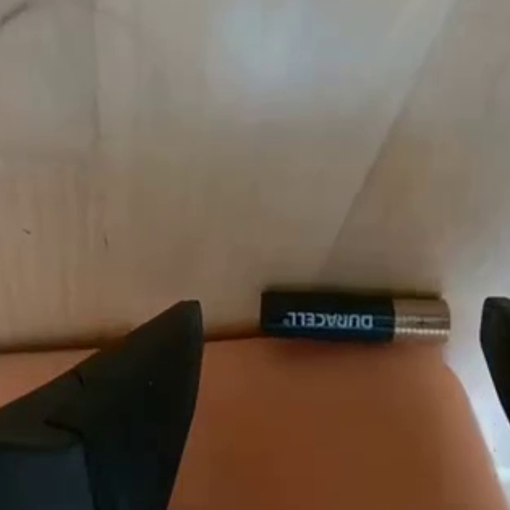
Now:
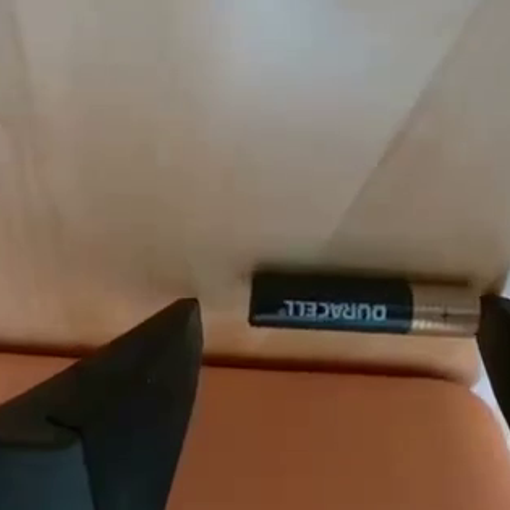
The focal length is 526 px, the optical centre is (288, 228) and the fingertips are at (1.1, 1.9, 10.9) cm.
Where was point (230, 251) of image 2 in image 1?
[242, 267]
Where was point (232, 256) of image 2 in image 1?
[244, 271]
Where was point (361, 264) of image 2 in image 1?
[353, 278]
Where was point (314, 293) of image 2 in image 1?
[313, 306]
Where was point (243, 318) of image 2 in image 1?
[253, 329]
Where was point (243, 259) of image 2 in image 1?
[254, 275]
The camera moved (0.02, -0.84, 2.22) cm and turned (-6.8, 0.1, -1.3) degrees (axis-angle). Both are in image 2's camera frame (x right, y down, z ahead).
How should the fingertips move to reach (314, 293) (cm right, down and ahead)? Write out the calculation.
Same point in image 1: (313, 306)
Lens distortion: small
Corrected for the turn = (313, 306) rotated by (6.8, -0.1, 1.3) degrees = (311, 244)
Parallax in y = 244 − 293 = -49 px
Pixels from centre = 244 − 228 = 16 px
Depth = (focal length × move down − pixels from centre × move ahead) / parallax = (526 × (-0.84) − 16 × 2.22) / (-49) = (-441.84 − 35.52) / (-49) = -477.36 / (-49) = 9.7 cm
Right of the camera = (x − centre x) × depth / focal length = (314 − 288) × 9.7 / 526 = 0.5 cm
Down from the camera = (y − centre y) × depth / focal length = (293 − 228) × 9.7 / 526 = 1.2 cm
From the fingertips = (right, down, depth) − fingertips = (0.5, 1.2, 9.7) − (1.1, 1.9, 10.9) = (-0.6, -0.7, -1.2) cm
Is that point where the fingertips would close? yes
